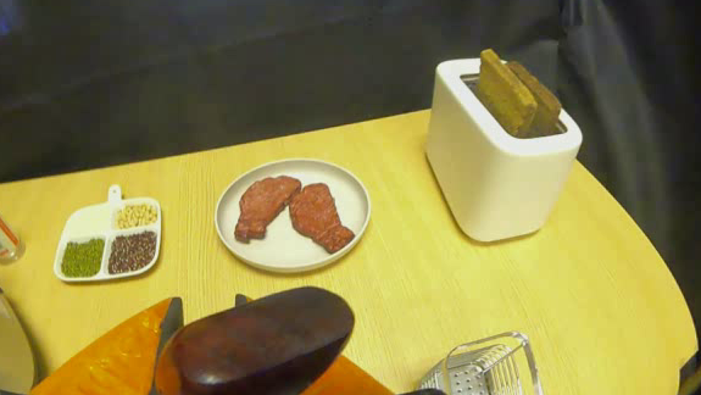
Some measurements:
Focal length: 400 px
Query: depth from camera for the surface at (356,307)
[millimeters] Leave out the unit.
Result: 429
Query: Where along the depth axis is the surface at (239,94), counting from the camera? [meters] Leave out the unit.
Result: 0.648
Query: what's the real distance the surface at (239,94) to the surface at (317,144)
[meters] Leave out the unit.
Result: 0.171
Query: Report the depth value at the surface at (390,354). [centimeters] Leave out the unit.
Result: 38.3
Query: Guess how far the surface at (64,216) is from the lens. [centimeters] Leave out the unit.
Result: 51.2
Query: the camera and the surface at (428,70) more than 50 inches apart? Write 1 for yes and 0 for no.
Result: 0
